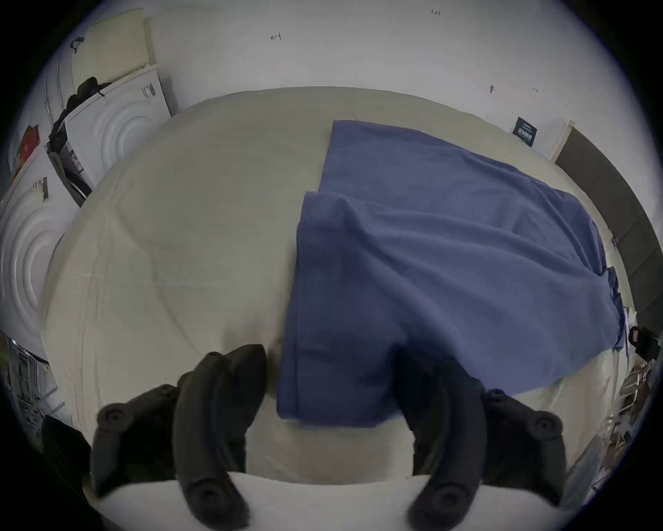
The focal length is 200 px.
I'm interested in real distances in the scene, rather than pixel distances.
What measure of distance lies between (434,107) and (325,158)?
610 mm

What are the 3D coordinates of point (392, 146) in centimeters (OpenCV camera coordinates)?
(9.0, -17.8, 24.7)

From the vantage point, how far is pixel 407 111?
368 mm

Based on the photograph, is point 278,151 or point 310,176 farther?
point 278,151

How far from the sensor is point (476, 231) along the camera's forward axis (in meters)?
0.183

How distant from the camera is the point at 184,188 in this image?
187 mm

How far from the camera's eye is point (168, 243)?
0.146 metres

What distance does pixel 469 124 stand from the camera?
40.6 cm

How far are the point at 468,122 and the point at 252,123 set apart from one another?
643 mm

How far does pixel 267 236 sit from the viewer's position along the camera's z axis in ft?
0.488

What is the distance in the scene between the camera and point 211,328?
11.2cm

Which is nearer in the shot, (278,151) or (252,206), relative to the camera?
(252,206)

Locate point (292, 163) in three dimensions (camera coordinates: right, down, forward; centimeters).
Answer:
(-4.5, -11.8, 20.2)

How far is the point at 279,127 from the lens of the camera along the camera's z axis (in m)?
0.268

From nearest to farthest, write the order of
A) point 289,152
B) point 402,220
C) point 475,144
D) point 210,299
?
point 210,299, point 402,220, point 289,152, point 475,144

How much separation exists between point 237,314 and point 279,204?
0.100 meters

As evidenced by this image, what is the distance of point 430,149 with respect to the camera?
0.248 meters

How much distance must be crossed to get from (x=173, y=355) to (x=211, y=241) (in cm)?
9.7

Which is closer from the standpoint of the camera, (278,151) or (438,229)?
(438,229)

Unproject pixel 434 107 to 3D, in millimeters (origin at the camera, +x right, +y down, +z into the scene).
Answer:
(357, -555, 472)

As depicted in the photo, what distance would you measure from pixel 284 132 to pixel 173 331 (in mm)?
298

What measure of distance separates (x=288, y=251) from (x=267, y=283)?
3.2 cm

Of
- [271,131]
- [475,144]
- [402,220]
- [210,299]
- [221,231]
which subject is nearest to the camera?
[210,299]
